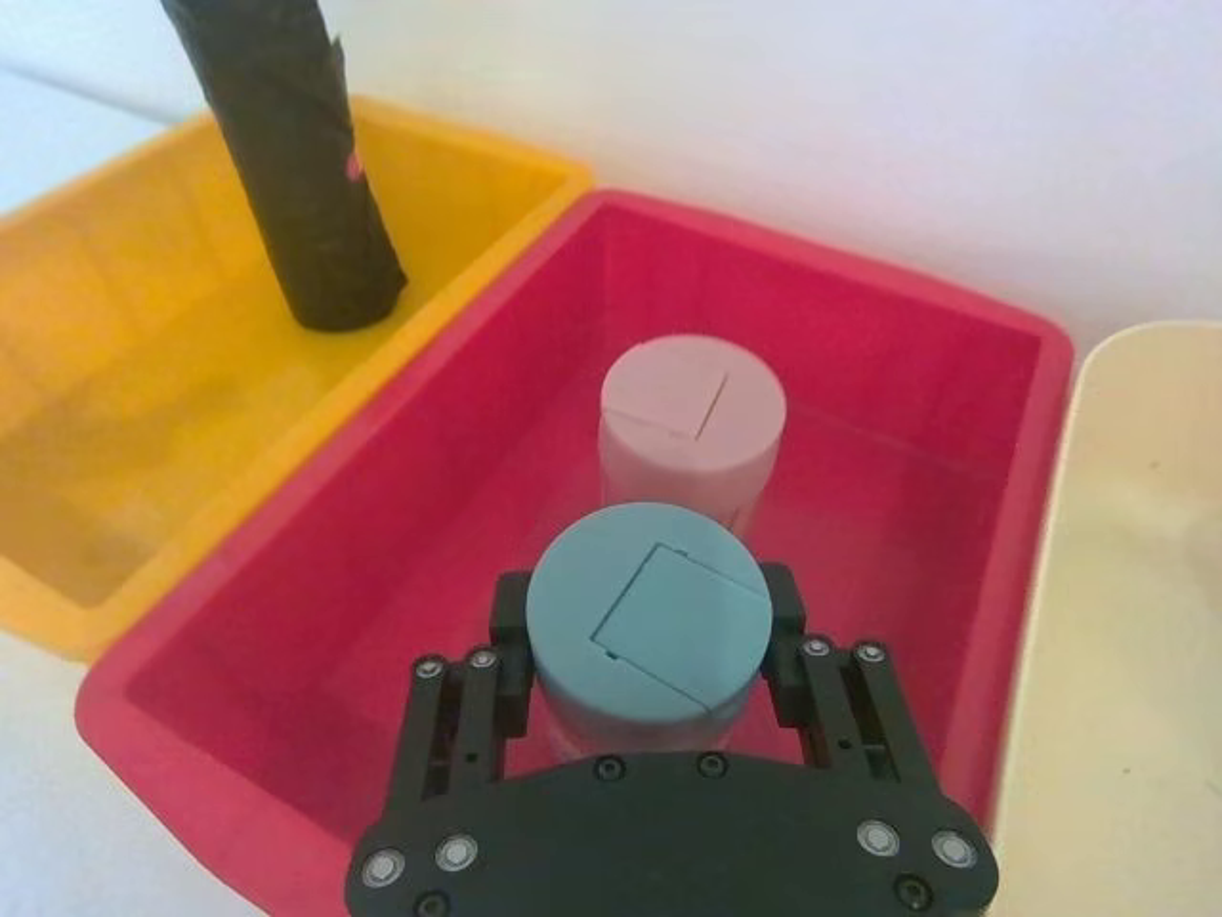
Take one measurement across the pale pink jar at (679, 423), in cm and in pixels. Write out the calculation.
Actual span ≈ 4.8 cm
Opposite edges: (599, 404), (779, 448)
Span in the image = √((779 - 599)² + (448 - 404)²) = 185 px
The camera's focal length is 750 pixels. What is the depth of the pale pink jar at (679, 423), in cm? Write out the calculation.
Depth = focal length · actual span / span in the image = 750 · 4.8 / 185 = 19.5 cm
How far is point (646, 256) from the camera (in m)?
0.287
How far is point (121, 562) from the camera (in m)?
0.259
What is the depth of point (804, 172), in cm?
29.9
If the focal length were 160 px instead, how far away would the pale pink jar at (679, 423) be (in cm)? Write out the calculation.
Depth = focal length · actual span / span in the image = 160 · 4.8 / 185 = 4.2 cm
